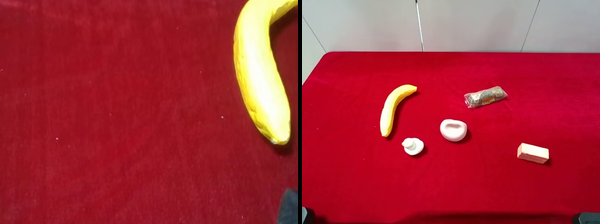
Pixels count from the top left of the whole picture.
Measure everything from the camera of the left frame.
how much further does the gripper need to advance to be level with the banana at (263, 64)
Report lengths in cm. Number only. 22.0
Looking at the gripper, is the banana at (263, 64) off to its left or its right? right
